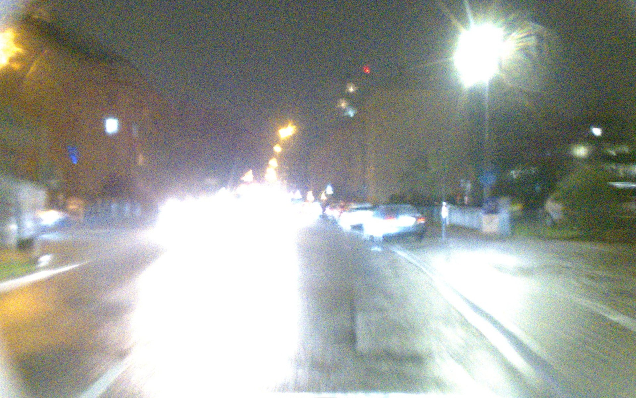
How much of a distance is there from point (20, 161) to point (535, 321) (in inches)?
1261

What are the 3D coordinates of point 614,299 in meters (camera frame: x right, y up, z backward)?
(4.64, -1.57, -8.52)

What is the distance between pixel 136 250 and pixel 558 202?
16.1 m

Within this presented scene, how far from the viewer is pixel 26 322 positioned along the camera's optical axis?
278 inches

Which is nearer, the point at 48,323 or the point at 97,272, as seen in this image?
the point at 48,323

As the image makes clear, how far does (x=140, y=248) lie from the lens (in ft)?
55.8

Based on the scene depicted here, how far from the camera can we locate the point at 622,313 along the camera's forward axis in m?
7.38

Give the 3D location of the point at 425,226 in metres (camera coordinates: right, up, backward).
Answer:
(4.11, -1.17, -21.48)

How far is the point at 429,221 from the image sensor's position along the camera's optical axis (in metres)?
21.3

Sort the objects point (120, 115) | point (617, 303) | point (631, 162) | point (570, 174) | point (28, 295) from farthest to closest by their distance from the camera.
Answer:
1. point (631, 162)
2. point (120, 115)
3. point (570, 174)
4. point (28, 295)
5. point (617, 303)

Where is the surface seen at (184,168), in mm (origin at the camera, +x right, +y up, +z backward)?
(-12932, 2412, -49902)

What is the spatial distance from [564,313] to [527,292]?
1.75 metres

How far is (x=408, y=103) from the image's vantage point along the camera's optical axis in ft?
225

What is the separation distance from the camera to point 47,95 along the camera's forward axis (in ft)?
173

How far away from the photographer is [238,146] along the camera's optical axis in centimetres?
5064

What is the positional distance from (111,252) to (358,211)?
18.5 m

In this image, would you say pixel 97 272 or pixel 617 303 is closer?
pixel 617 303

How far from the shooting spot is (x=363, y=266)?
13.9 m

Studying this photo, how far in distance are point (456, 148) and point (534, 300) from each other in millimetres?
62536

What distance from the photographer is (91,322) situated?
690 centimetres

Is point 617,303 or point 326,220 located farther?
point 326,220

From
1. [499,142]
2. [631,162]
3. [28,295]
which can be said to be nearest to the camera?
[28,295]

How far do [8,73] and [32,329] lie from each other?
5138 centimetres
